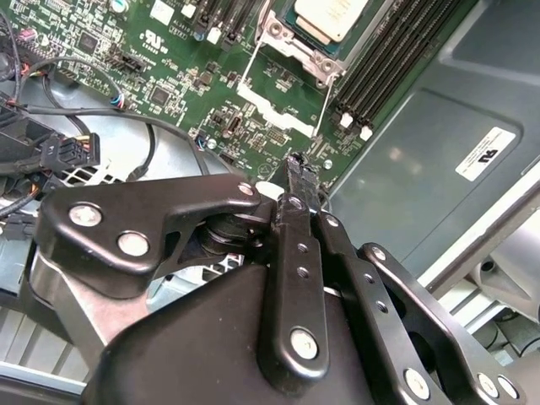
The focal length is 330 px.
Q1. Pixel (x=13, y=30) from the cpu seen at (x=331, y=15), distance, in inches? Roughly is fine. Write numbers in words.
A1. Nine inches

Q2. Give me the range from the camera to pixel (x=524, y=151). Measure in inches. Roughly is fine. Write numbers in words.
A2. Six inches

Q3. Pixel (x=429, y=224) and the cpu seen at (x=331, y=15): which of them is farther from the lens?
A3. The cpu seen at (x=331, y=15)

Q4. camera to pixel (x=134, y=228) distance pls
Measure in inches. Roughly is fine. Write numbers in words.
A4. Three inches

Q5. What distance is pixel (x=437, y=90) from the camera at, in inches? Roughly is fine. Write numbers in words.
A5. Nine inches

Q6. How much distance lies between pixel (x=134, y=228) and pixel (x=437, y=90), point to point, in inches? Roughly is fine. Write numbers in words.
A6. Nine inches

